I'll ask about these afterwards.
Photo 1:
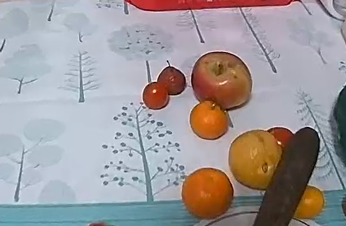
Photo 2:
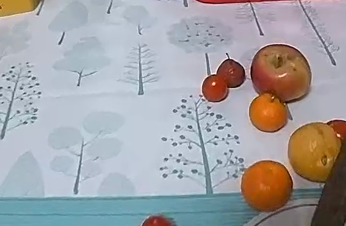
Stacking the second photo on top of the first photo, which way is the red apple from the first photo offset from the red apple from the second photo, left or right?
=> Left
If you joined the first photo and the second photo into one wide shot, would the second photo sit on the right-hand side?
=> No
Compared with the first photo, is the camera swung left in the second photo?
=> Yes
